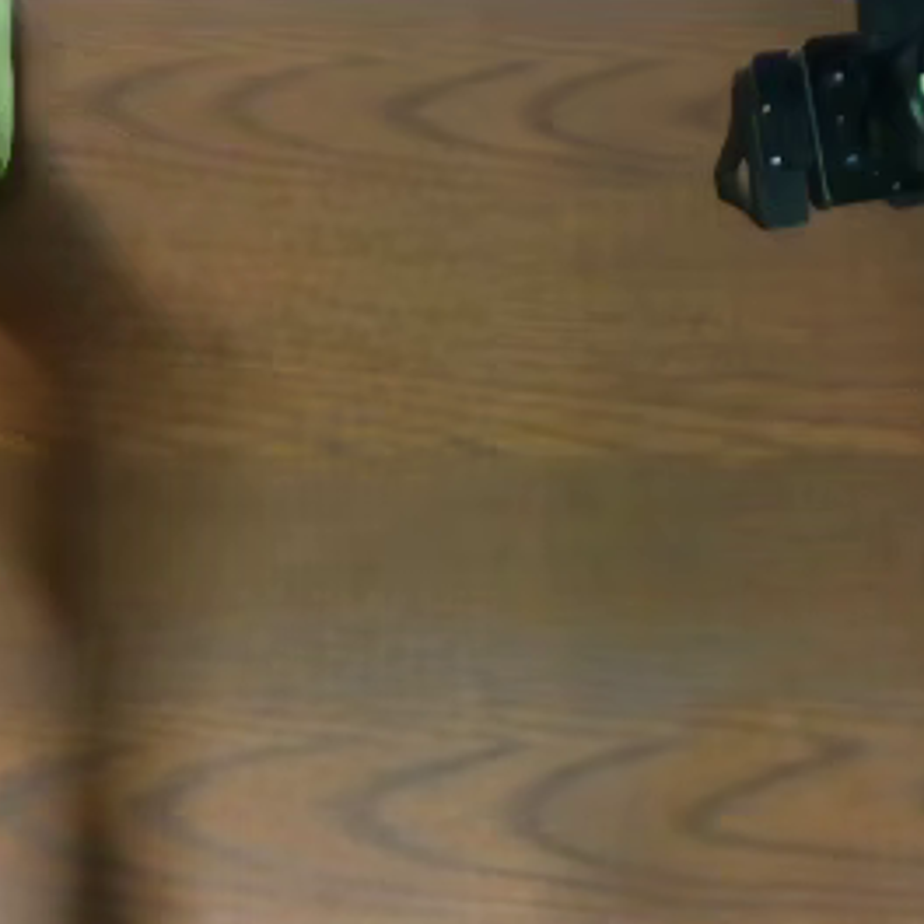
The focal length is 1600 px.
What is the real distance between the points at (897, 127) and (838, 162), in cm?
2.5
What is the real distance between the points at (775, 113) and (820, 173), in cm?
3.4
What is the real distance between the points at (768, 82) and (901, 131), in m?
0.059
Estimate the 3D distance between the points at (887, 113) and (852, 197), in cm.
3.3
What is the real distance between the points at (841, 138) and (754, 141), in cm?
3.6
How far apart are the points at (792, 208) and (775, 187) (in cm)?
1.1
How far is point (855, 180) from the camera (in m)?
0.619
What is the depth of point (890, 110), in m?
0.605
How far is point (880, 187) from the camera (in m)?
0.622
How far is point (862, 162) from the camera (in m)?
0.620
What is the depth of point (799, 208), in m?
0.641
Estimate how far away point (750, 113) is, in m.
0.634
